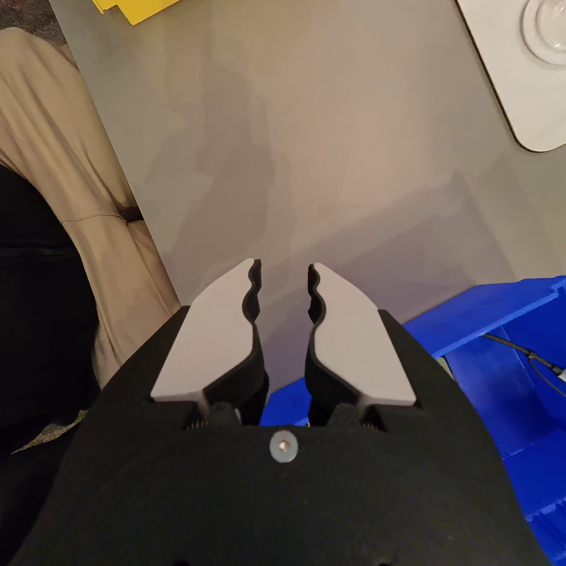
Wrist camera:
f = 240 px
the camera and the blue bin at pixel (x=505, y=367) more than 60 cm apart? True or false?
False.
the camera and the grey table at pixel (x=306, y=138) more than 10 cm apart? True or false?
True.
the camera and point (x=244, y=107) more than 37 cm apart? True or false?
False.
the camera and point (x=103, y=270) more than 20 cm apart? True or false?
True.
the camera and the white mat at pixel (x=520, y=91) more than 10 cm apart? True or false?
True.
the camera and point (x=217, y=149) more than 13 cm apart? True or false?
True.
